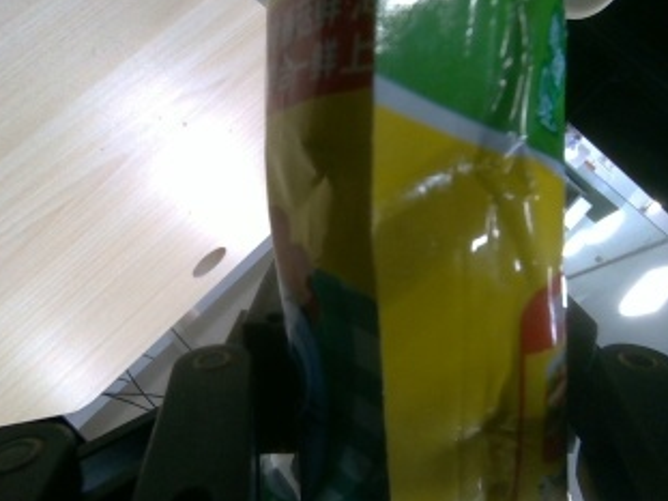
Please tell me the depth of the point at x=250, y=405 as seen from the camera. (in centimetres) Roughly is fine. 6 centimeters
Please tell me the depth of the point at x=641, y=127 as seen from the camera. (in centimetres) Roughly is fine. 175 centimeters
Please tell me the depth of the point at x=254, y=108 as seen from the camera. (in centimetres) Roughly is fine. 42 centimeters
Please tell me the depth of the point at x=503, y=67 as seen from the camera. (in centimetres) Roughly is fine. 6 centimeters
Please tell me the depth of the point at x=16, y=117 as seen from the camera. (in centimetres) Roughly is fine. 25 centimeters
Please tell me the depth of the point at x=46, y=91 as seen from the camera. (in centimetres) Roughly is fine. 25 centimeters
How far is the point at x=372, y=216 from where the picture was taken, in centimetres? Roughly is fine. 6 centimeters
Quick check: how far is the point at x=503, y=67 from the point at x=372, y=216, in centimetres? Roughly is fine. 3 centimeters
